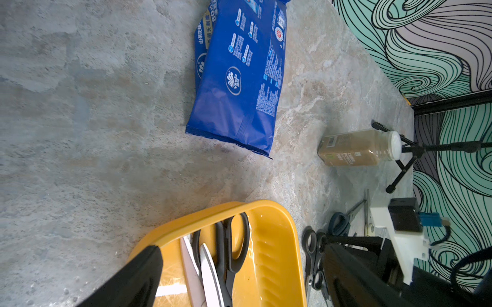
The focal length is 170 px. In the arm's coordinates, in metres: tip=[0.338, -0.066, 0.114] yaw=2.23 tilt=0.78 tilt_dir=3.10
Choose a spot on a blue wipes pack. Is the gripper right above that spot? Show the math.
Blue wipes pack: pixel (239, 33)
Spot straight below the gripper: (188, 215)
Gap right in the picture: about 0.035 m
Gap up in the picture: about 0.181 m
Picture right, in the arm's axes = (cos(yaw), sin(yaw)) = (cos(2.23), sin(2.23)) = (-0.612, 0.790)
Picture up, in the arm's axes = (-sin(yaw), cos(yaw)) = (-0.790, -0.612)
Move = gap right * picture right + gap up * picture up = 0.035 * (-0.612, 0.790) + 0.181 * (-0.790, -0.612) = (-0.164, -0.083) m
Goal = tip + move = (0.338, -0.066) + (-0.164, -0.083) = (0.174, -0.149) m
Distance to move = sqrt((-0.164)^2 + (-0.083)^2) = 0.184 m
Lined up (within 0.02 m)? 0.184 >= 0.02, so no
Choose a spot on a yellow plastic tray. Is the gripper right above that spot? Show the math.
Yellow plastic tray: pixel (269, 283)
Spot straight below the gripper: (188, 215)
Gap right in the picture: about 0.096 m
Gap up in the picture: about -0.085 m
Picture right, in the arm's axes = (cos(yaw), sin(yaw)) = (cos(2.23), sin(2.23)) = (-0.612, 0.790)
Picture up, in the arm's axes = (-sin(yaw), cos(yaw)) = (-0.790, -0.612)
Move = gap right * picture right + gap up * picture up = 0.096 * (-0.612, 0.790) + (-0.085) * (-0.790, -0.612) = (0.008, 0.128) m
Goal = tip + move = (0.338, -0.066) + (0.008, 0.128) = (0.346, 0.062) m
Distance to move = sqrt(0.008^2 + 0.128^2) = 0.128 m
Lined up (within 0.02 m)? 0.128 >= 0.02, so no
